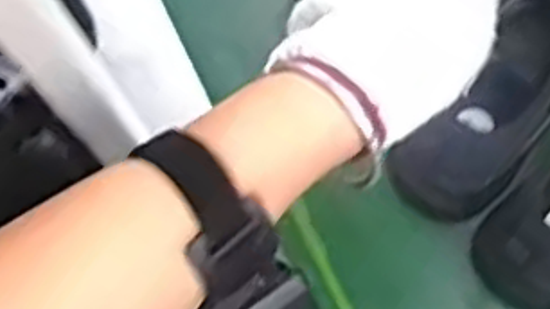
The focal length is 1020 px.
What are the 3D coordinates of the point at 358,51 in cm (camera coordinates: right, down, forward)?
(3.5, -4.4, 42.8)

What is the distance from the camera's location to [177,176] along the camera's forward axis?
15.14 inches

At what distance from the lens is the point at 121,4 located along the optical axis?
0.763 meters

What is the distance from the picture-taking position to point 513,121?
63.4cm

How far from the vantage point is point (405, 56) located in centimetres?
43.3

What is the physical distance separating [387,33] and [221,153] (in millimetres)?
97

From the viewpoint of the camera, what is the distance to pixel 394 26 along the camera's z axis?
1.427 feet

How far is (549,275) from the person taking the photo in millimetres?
611

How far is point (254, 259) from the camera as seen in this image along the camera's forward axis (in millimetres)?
385

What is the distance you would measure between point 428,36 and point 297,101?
0.081 meters

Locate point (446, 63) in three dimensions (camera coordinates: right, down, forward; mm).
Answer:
(74, -39, 438)

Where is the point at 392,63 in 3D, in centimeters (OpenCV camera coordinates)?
(5.0, -3.9, 43.1)

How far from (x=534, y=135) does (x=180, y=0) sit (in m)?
0.291

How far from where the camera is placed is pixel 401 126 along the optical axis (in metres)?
0.423

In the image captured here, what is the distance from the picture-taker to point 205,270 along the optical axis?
14.87 inches

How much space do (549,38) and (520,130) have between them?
0.061 meters
